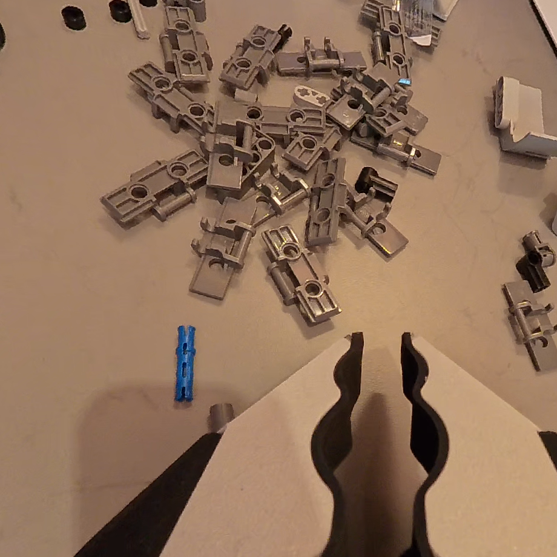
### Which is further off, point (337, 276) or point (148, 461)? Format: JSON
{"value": "point (337, 276)"}

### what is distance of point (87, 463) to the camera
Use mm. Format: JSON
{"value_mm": 143}

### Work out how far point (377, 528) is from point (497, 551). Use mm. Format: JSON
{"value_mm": 84}

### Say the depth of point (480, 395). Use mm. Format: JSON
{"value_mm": 95}

